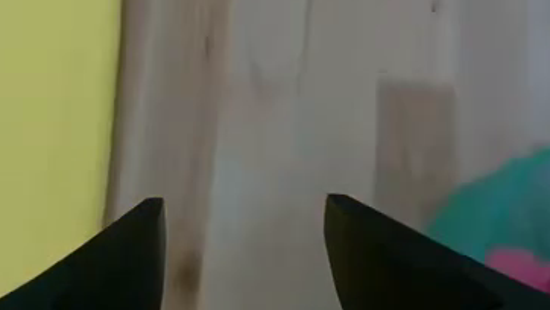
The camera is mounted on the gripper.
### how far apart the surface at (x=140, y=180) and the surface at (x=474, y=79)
Looks like 19.8 centimeters.

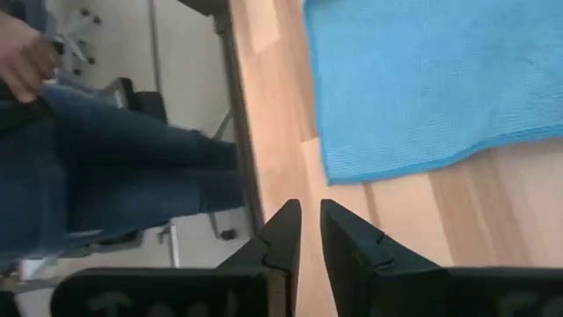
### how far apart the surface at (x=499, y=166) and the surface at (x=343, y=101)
Looks like 10.6 centimeters.

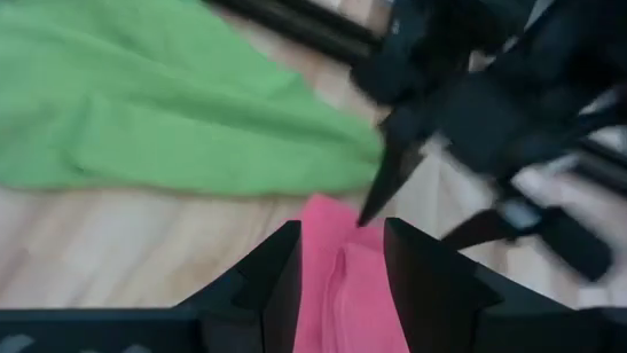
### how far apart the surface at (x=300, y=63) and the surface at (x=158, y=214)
Looks like 24.2 centimeters.

